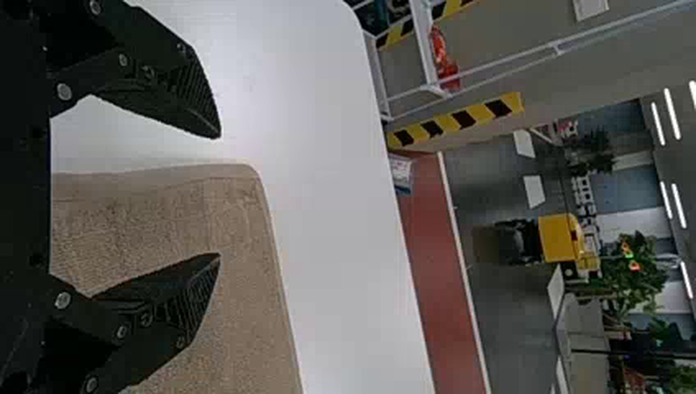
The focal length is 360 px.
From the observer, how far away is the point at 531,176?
6658 millimetres

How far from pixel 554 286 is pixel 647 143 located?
8.281 meters

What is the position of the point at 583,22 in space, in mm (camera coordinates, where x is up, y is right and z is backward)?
(795, 1078, -1611)

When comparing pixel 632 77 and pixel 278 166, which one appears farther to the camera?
pixel 632 77

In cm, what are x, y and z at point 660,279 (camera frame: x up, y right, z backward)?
(-171.9, 635.3, -715.4)

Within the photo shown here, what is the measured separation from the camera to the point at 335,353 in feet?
1.182

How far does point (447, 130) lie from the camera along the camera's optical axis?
2.045m

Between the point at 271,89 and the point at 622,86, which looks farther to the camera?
the point at 622,86

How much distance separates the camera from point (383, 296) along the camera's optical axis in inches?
17.59

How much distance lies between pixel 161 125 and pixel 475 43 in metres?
1.984

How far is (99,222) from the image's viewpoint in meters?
0.211

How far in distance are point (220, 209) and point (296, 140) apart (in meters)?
0.129

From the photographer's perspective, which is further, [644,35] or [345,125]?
[644,35]

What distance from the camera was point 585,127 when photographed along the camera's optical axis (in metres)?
12.043

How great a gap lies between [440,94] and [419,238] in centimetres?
96.7

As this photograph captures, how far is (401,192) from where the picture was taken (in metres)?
2.135

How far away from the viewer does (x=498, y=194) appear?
14.429 feet
